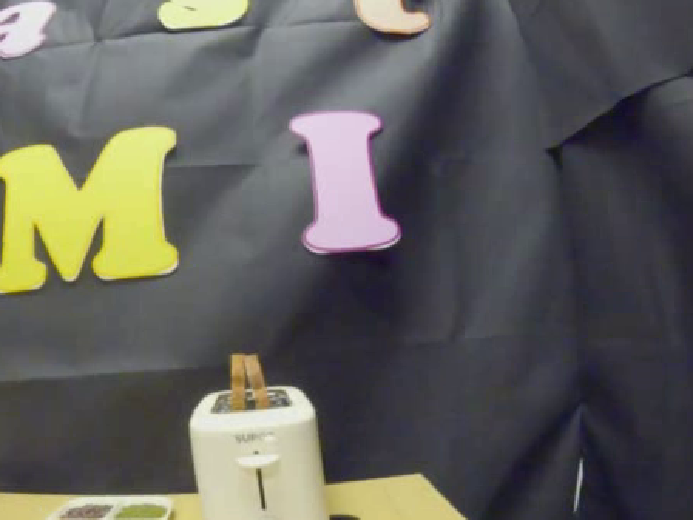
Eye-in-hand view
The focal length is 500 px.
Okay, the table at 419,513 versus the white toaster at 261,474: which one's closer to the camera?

I'd say the white toaster.

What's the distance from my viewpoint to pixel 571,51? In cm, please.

Roughly 80.5 cm.

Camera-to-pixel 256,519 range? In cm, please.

38.5 cm or so.

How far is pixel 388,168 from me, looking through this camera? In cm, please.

It's 89.1 cm away.

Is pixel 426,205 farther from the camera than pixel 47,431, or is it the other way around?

Pixel 426,205 is more distant.

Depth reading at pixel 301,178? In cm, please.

Roughly 86.2 cm from the viewpoint.

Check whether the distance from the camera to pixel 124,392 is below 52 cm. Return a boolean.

False

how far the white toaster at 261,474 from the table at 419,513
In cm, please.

Best guess: 21.0 cm.

